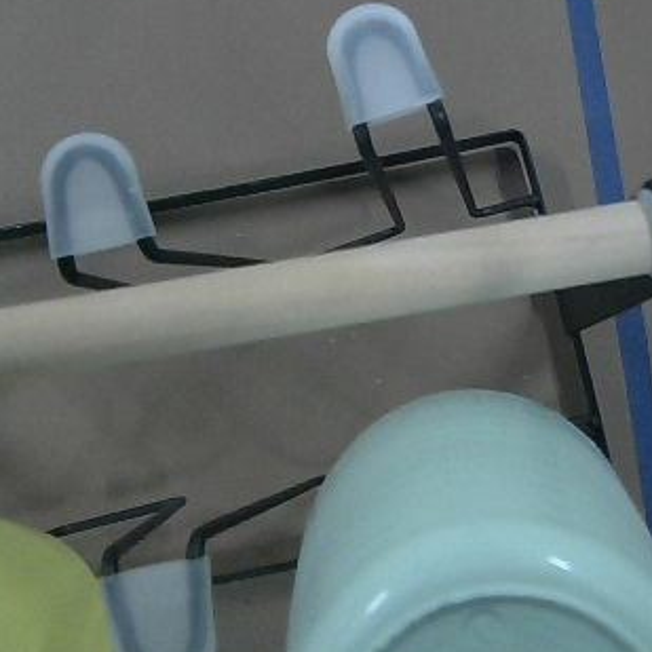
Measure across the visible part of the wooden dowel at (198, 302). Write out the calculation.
True size ≈ 1.3 cm
Endpoints: (194, 274), (206, 349)
Size in the image = √((206 - 194)² + (349 - 274)²) = 76 px
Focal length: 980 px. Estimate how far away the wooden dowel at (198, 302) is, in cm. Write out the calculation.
Distance = focal length · true size / size in the image = 980 · 1.3 / 76 = 16.8 cm
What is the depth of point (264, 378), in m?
0.347
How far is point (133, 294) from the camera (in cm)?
17.4
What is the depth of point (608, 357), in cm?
35.0
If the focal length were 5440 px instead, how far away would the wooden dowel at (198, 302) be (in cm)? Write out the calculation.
Distance = focal length · true size / size in the image = 5440 · 1.3 / 76 = 93.1 cm
